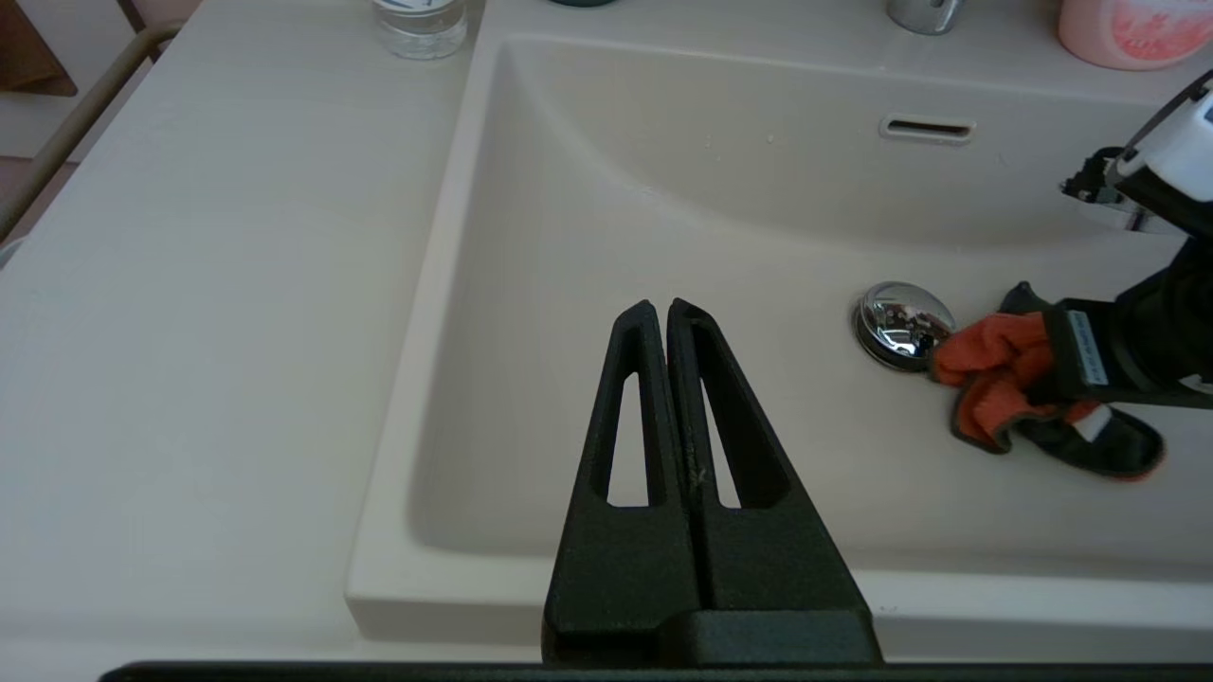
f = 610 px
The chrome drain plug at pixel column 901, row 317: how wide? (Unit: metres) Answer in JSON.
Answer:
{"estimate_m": 0.060}
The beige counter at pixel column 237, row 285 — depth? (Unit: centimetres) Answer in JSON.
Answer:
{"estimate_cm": 32.7}
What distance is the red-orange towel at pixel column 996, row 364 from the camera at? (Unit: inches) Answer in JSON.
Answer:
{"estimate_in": 15.1}
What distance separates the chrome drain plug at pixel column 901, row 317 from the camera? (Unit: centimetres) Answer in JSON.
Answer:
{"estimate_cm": 42.7}
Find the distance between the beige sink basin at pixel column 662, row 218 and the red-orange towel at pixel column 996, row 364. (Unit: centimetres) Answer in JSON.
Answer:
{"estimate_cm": 24.2}
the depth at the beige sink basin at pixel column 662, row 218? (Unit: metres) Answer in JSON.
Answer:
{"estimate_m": 0.452}
